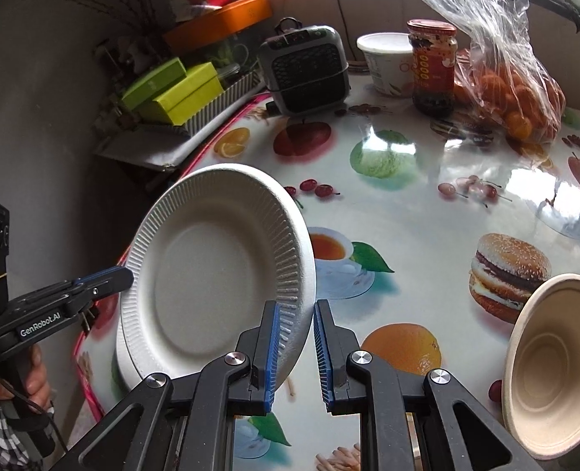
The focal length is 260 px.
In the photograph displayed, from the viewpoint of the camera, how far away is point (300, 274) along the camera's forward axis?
5.00 inches

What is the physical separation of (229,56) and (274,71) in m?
0.35

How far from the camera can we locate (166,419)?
0.06 m

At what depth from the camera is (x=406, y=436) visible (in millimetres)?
42

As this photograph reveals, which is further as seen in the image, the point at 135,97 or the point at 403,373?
the point at 135,97

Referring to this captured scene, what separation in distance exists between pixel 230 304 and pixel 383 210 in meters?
0.17

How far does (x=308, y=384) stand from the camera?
17.5 centimetres

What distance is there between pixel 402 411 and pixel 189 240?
0.568 feet

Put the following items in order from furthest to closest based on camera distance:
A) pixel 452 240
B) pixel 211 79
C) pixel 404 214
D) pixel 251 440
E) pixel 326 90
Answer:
pixel 211 79 > pixel 326 90 > pixel 404 214 > pixel 452 240 > pixel 251 440

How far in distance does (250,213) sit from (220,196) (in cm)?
3.0

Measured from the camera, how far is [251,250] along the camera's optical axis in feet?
0.52

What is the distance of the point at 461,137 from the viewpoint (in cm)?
26.0

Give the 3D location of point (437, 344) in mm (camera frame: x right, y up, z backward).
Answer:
(112, -82, -160)

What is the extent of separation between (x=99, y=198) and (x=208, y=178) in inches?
41.47

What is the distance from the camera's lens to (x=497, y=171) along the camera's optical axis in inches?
8.59

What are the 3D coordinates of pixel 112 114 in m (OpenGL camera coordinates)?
(-0.679, 0.465, -0.734)

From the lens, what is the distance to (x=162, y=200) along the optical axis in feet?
0.62

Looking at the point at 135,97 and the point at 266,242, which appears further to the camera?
the point at 135,97

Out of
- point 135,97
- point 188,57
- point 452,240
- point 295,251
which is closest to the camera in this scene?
point 295,251

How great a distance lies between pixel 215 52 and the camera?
52.1 cm

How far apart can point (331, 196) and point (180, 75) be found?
0.43 meters

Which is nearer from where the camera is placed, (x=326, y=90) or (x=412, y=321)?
(x=412, y=321)

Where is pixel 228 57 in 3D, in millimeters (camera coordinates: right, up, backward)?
(-157, 450, -525)
